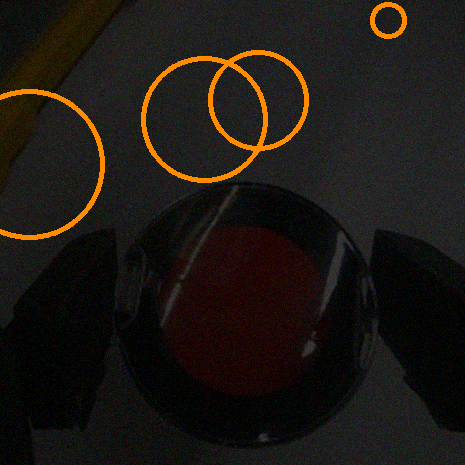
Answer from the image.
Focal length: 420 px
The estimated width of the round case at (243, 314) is 5.1 cm.
